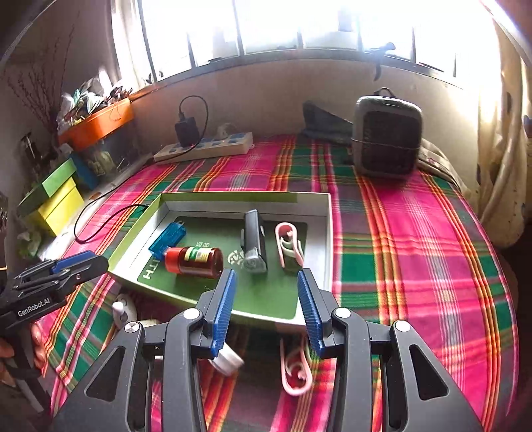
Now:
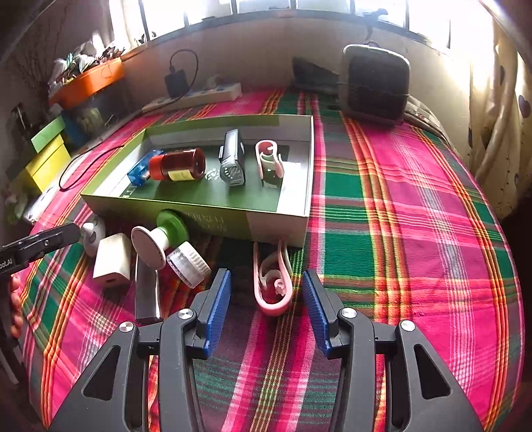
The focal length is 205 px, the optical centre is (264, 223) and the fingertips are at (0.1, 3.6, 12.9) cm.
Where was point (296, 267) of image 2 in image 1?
[314, 355]
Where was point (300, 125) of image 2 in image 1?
[318, 201]
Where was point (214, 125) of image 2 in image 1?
[232, 198]
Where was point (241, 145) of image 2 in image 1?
[261, 229]
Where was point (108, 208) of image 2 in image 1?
[133, 288]
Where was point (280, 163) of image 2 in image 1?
[300, 253]
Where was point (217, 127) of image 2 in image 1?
[235, 201]
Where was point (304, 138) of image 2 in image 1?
[321, 213]
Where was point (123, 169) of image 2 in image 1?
[142, 239]
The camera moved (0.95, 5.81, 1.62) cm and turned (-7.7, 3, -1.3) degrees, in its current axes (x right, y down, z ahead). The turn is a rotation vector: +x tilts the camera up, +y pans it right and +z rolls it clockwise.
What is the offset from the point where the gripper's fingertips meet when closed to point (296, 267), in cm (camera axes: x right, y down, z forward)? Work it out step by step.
Match in image 1: (314, 355)
Lens distortion: too large to triangulate
Depth ≈ 13.6 cm
Right of the camera = (x − centre x) × depth ÷ focal length = (296 − 264) × 13.6 ÷ 205 = 2.1 cm
Down from the camera = (y − centre y) × depth ÷ focal length = (267 − 223) × 13.6 ÷ 205 = 2.9 cm
Offset = (right, down, depth) − fingertips = (2.1, 2.9, 13.6) − (0.1, 3.6, 12.9) = (2.0, -0.7, 0.7) cm
Between the fingers? maybe
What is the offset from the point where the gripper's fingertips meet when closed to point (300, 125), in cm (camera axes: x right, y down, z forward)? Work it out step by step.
Match in image 1: (318, 201)
Lens distortion: too large to triangulate
Depth ≈ 21.3 cm
Right of the camera ≈ 4.1 cm
Down from the camera ≈ -11.2 cm
Offset = (right, down, depth) − fingertips = (4.1, -11.2, 21.3) − (0.1, 3.6, 12.9) = (4.0, -14.8, 8.4) cm
Between the fingers? no
